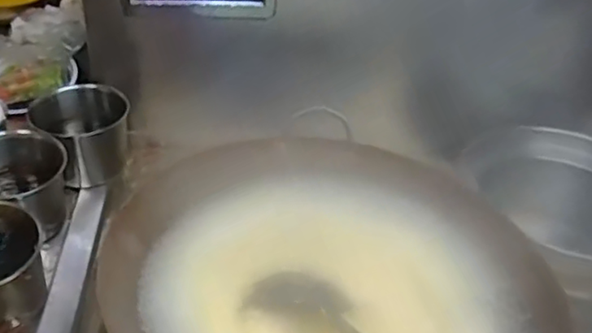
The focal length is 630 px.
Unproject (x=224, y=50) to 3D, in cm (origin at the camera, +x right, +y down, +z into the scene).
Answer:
(-13.2, -21.0, 114.5)

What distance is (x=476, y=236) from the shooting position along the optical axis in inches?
31.40

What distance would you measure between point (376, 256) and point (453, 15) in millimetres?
555

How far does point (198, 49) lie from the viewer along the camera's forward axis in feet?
3.712

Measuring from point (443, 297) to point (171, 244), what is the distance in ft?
1.045

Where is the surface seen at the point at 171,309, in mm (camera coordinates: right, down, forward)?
(-138, 158, 682)

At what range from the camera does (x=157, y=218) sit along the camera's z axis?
74.5 centimetres

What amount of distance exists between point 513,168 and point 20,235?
0.831 meters

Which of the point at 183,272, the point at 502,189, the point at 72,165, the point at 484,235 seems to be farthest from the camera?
the point at 502,189

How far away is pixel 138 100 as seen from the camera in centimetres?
110.4

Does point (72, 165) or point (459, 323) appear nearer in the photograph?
point (459, 323)

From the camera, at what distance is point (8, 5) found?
1.255 meters

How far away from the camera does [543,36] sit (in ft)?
3.442

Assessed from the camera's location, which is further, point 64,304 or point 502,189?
point 502,189

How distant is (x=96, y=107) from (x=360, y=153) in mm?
407

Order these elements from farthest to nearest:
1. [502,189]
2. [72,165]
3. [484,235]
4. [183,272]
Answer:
[502,189]
[72,165]
[484,235]
[183,272]

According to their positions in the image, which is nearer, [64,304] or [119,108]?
[64,304]

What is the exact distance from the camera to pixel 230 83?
1.156m

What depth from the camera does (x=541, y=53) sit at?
3.480ft

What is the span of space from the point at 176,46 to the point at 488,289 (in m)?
0.662

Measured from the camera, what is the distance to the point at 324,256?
2.554 feet

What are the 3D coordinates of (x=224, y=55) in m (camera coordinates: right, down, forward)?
(-0.134, -0.201, 1.148)

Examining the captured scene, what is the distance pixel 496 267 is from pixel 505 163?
1.449ft
